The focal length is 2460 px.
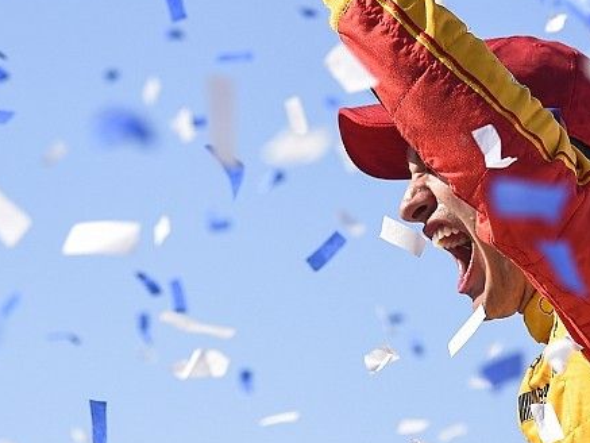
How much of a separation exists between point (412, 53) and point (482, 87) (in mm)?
124

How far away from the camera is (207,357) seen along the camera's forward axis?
5.87 meters

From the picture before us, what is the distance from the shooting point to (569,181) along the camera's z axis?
3.95m

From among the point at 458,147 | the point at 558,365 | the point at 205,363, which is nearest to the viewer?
the point at 458,147

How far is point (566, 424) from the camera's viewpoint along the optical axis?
4884mm

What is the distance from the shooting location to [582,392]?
4.75m

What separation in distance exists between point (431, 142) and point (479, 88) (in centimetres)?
12

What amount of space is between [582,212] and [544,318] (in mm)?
1930

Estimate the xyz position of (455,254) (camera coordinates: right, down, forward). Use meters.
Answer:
(0.41, 0.08, 6.29)

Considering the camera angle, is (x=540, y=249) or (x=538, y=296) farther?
(x=538, y=296)

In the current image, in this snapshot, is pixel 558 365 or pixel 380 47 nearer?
pixel 380 47

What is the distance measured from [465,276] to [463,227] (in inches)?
13.3

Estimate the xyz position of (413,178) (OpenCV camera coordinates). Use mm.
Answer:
(286, -102, 5927)

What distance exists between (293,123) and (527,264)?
1685 millimetres

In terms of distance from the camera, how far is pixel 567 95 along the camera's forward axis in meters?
5.11

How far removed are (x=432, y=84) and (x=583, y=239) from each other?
1.16 feet

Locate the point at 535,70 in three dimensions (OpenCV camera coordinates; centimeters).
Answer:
(50, -31, 511)

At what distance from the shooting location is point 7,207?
506cm

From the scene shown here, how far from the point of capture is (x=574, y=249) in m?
3.95

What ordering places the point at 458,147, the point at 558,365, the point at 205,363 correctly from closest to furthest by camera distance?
the point at 458,147 < the point at 558,365 < the point at 205,363

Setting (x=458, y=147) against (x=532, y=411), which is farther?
(x=532, y=411)

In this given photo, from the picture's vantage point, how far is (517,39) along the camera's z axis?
530cm

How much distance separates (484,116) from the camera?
3.85 metres
